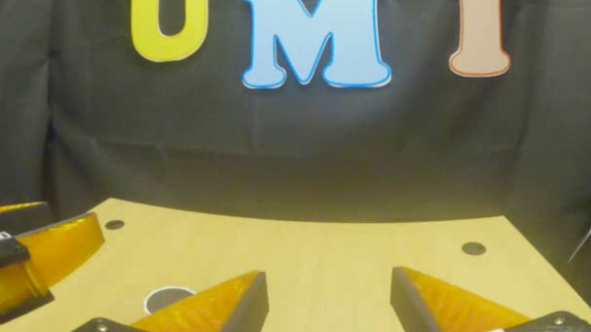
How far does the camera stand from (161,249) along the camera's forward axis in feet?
1.948

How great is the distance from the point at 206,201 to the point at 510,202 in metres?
0.815

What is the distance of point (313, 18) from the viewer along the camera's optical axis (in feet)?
2.083

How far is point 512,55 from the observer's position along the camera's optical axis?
0.536 m

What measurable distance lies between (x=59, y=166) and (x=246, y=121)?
0.778 m

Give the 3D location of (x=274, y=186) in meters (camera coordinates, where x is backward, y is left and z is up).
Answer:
(-0.801, 0.055, -0.060)

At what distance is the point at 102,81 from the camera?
85.9cm

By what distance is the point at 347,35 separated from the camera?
61.9 centimetres

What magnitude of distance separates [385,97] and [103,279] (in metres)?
0.708

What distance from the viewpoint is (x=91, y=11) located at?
80.3 cm

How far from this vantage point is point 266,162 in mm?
787

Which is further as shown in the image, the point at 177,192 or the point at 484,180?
the point at 177,192

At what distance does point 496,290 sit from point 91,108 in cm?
122.7

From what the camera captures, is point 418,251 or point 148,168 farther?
point 148,168

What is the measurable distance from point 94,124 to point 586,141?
4.802ft

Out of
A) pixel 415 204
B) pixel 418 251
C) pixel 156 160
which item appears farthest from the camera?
pixel 156 160

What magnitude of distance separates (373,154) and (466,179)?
24.1cm

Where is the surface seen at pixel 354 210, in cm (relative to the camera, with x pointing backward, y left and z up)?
(-76.5, -14.5, -12.8)

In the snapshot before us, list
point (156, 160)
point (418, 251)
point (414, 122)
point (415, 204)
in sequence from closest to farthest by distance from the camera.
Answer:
1. point (418, 251)
2. point (414, 122)
3. point (415, 204)
4. point (156, 160)

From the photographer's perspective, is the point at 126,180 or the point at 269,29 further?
the point at 126,180

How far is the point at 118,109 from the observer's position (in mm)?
868

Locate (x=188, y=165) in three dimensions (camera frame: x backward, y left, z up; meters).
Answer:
(-0.853, 0.302, -0.003)

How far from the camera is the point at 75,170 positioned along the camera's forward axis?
973 millimetres
